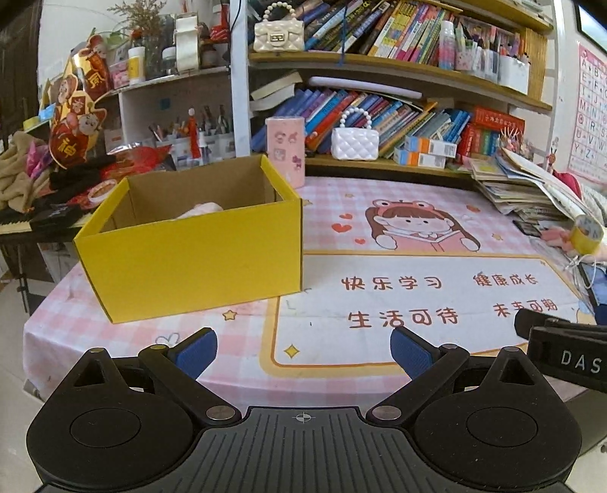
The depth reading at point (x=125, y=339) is 25.7 centimeters.
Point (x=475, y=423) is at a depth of 4.9 centimeters.
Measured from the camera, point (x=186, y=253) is 25.7 centimeters away.
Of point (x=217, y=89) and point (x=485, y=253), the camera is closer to point (x=485, y=253).
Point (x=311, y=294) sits 33.0 centimeters from the camera.
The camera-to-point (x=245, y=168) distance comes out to 43.0 centimeters.
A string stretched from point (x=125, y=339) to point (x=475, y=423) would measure 31.8 centimeters.
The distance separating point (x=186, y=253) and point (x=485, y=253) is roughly 44.9 centimeters.
